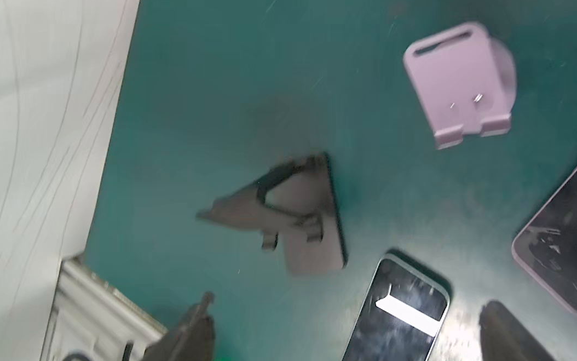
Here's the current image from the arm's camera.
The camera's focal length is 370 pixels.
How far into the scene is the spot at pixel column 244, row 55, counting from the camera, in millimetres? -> 455 mm.
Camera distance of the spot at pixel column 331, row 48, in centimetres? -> 38.6 cm.
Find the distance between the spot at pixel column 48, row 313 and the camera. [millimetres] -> 695 mm.
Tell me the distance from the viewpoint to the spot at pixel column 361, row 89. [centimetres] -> 36.9 cm.
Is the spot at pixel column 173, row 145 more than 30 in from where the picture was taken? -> Nope.
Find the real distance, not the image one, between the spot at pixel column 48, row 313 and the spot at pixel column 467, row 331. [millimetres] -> 646 mm.
